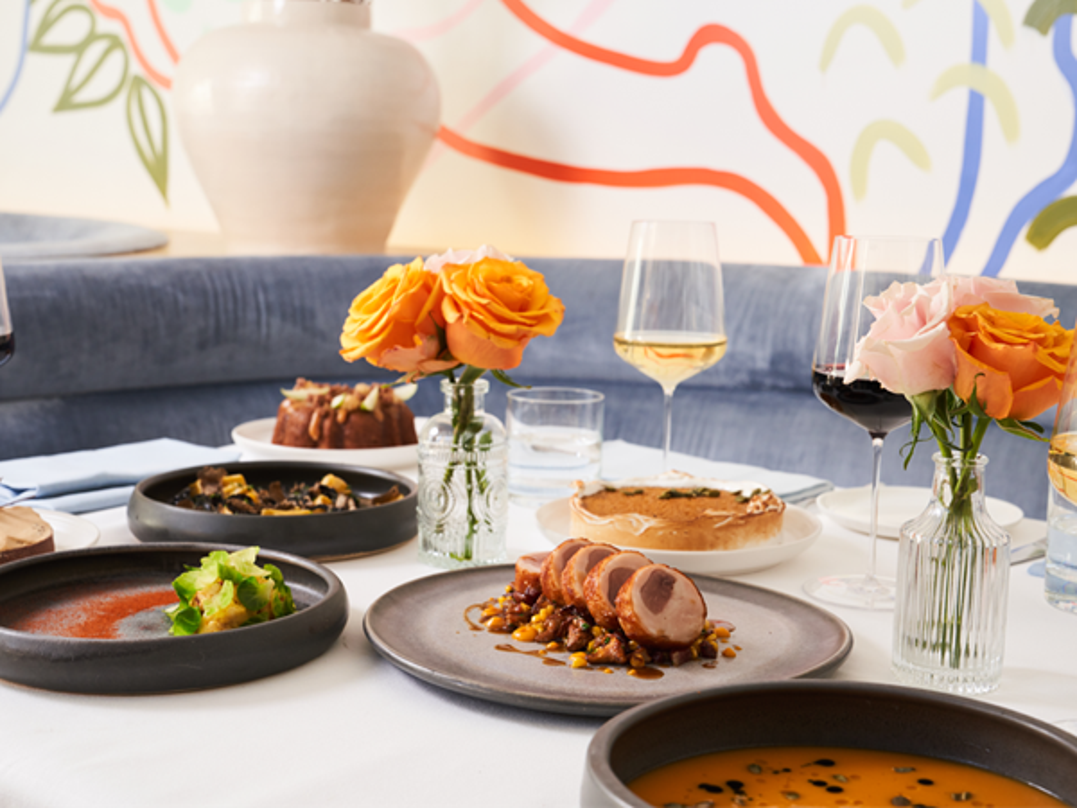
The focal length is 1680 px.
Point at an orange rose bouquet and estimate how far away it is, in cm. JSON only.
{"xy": [957, 406], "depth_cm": 94.3}
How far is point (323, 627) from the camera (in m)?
0.948
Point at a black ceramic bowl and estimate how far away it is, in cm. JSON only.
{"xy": [279, 528], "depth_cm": 112.6}
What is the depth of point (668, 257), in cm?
131.3
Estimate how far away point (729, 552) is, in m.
1.119
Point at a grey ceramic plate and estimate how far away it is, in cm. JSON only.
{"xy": [532, 683], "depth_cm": 90.2}
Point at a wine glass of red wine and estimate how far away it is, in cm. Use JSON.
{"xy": [862, 394], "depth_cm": 109.6}
